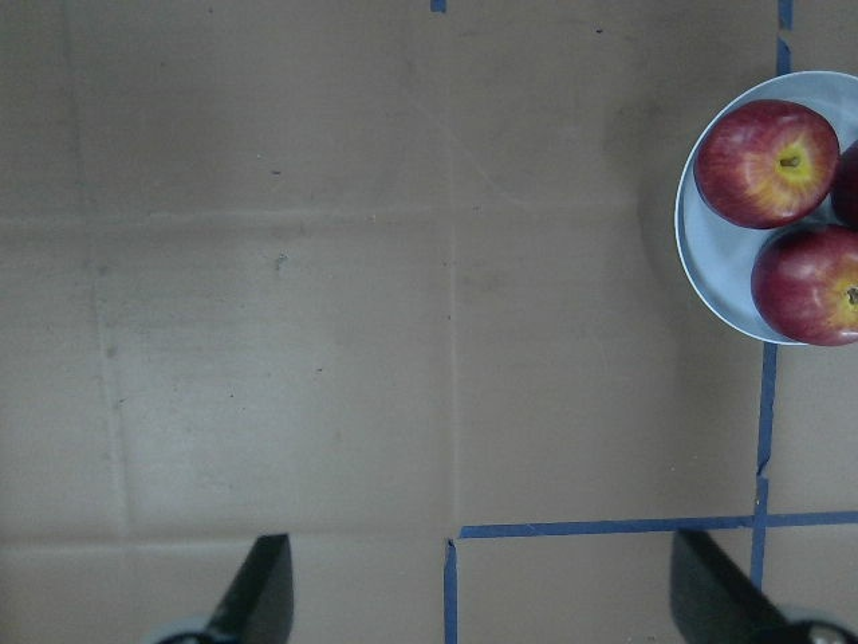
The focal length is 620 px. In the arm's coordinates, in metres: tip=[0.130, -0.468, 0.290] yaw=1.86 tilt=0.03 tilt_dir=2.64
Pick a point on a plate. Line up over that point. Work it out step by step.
Plate: pixel (716, 248)
Going straight down, the gripper lands at: (442, 370)
Offset right in the picture ~ 0.196 m
Offset up in the picture ~ 0.085 m
Picture right, in the arm's axes = (cos(yaw), sin(yaw)) = (cos(1.86), sin(1.86)) = (-0.285, 0.958)
Picture up, in the arm's axes = (-sin(yaw), cos(yaw)) = (-0.958, -0.285)
Move = offset right * picture right + offset up * picture up = 0.196 * (-0.285, 0.958) + 0.085 * (-0.958, -0.285) = (-0.137, 0.164) m
Target = tip + move = (0.130, -0.468) + (-0.137, 0.164) = (-0.007, -0.304) m
Length of the move = sqrt((-0.137)**2 + 0.164**2) = 0.214 m
Lined up before the move (within 0.02 m)? 0.214 >= 0.02, so no
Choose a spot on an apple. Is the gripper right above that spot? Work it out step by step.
Apple: pixel (767, 160)
Going straight down, the gripper lands at: (442, 370)
Offset right in the picture ~ 0.193 m
Offset up in the picture ~ 0.134 m
Picture right, in the arm's axes = (cos(yaw), sin(yaw)) = (cos(1.86), sin(1.86)) = (-0.285, 0.958)
Picture up, in the arm's axes = (-sin(yaw), cos(yaw)) = (-0.958, -0.285)
Move = offset right * picture right + offset up * picture up = 0.193 * (-0.285, 0.958) + 0.134 * (-0.958, -0.285) = (-0.183, 0.147) m
Target = tip + move = (0.130, -0.468) + (-0.183, 0.147) = (-0.053, -0.321) m
Length of the move = sqrt((-0.183)**2 + 0.147**2) = 0.235 m
Lined up (within 0.02 m)? 0.235 >= 0.02, so no
